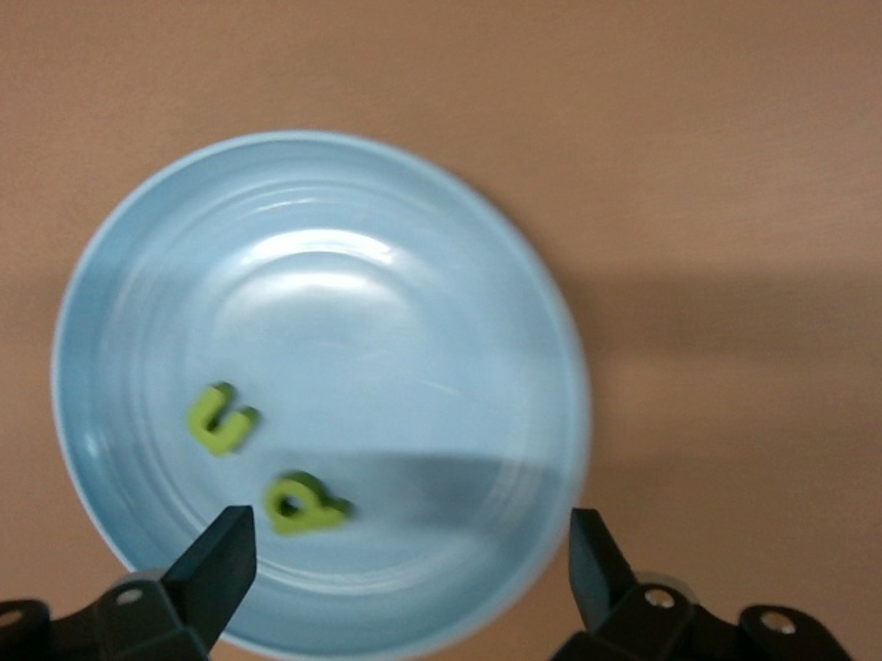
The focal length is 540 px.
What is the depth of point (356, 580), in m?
0.22
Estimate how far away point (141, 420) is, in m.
0.22
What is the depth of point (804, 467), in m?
0.20
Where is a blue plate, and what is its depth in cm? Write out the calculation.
Pixel: (317, 271)
Edge pixels: (54, 395), (586, 395)
Apparent span = 586 − 54 = 532 px
Real span ≈ 19.8 cm
Distance = focal length × real span ÷ apparent span = 540 × 19.8 ÷ 532 = 20.1 cm
